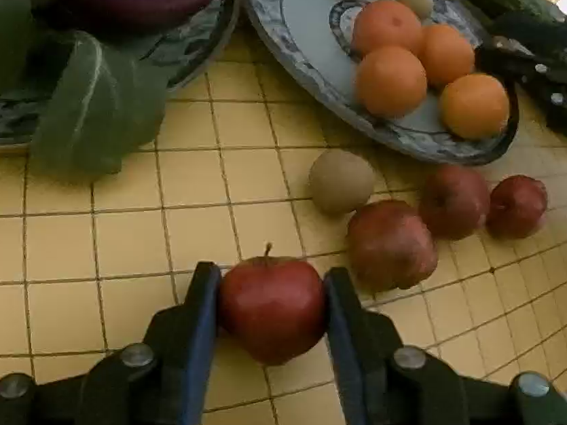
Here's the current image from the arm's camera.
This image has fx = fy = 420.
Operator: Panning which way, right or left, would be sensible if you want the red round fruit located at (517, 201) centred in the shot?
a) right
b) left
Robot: a)
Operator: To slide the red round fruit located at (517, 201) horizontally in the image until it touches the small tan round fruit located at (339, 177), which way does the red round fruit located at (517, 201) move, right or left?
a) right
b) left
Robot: b)
